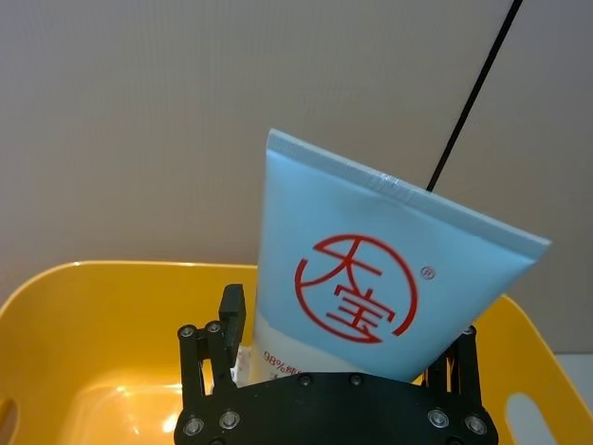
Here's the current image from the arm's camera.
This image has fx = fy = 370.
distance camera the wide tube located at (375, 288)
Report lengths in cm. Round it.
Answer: About 10 cm from the camera.
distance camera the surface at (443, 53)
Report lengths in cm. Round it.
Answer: About 16 cm from the camera.
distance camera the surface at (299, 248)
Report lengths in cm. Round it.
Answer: About 11 cm from the camera.
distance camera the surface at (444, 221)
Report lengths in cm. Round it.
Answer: About 9 cm from the camera.
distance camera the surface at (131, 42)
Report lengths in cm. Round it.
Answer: About 15 cm from the camera.
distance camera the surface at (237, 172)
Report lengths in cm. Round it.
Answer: About 19 cm from the camera.
